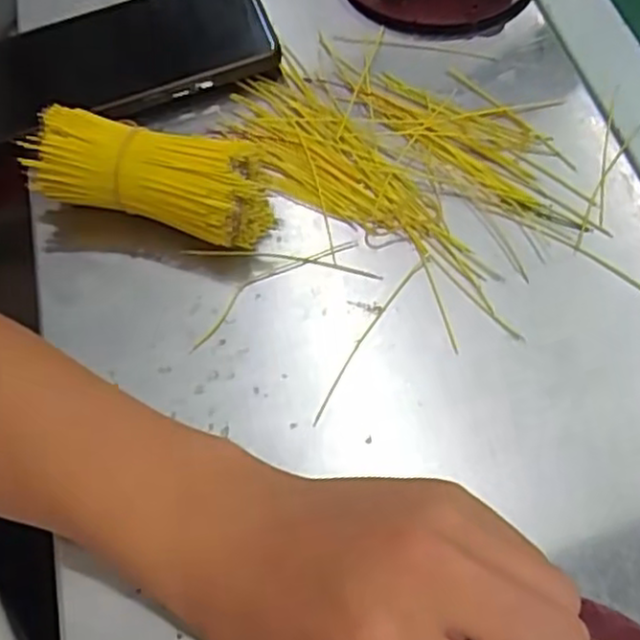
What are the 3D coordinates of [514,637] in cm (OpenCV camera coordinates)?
(5.4, 8.8, 19.7)

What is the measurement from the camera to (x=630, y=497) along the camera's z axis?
0.280 metres

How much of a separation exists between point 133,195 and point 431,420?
6.72 inches

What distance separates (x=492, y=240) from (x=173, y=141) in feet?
0.514

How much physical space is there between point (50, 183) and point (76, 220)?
0.089 feet

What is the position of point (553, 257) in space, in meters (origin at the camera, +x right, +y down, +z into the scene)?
(0.109, -0.029, 0.332)

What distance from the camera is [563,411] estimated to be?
297 mm

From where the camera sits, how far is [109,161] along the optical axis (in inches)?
13.26

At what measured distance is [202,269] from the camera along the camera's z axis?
34.9 centimetres

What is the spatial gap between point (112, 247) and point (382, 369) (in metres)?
0.151

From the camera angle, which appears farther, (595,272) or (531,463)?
(595,272)

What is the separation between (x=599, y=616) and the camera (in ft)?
0.818

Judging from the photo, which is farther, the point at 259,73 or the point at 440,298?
the point at 259,73

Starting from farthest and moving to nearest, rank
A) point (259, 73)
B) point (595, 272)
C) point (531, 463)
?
point (259, 73), point (595, 272), point (531, 463)

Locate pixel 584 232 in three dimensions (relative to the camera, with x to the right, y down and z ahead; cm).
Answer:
(12.6, -4.2, 33.7)

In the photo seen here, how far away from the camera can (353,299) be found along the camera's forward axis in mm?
330

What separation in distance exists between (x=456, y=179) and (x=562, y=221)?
55 mm

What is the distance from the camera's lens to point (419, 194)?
350 mm

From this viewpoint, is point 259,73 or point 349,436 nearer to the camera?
point 349,436

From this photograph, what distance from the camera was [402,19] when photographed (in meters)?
0.407

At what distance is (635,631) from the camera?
0.248 meters

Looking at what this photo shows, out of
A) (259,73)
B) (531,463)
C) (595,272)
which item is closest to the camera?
(531,463)

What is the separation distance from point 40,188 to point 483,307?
0.220 meters
